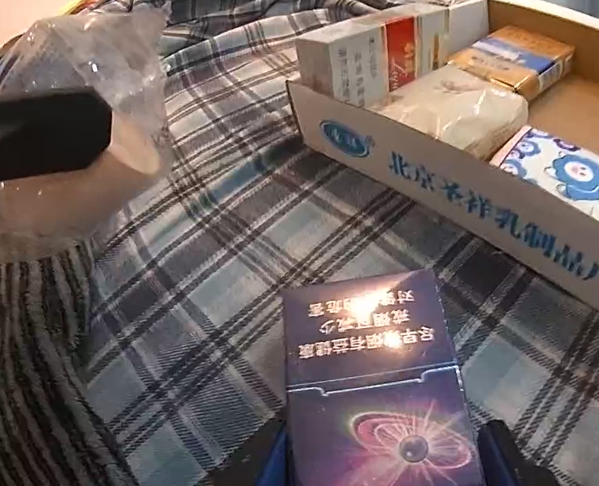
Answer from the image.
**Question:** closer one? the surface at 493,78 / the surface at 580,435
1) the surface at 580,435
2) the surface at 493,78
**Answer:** 1

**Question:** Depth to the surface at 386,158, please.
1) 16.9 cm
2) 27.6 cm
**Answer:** 1

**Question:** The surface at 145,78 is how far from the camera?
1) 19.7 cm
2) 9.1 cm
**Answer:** 2

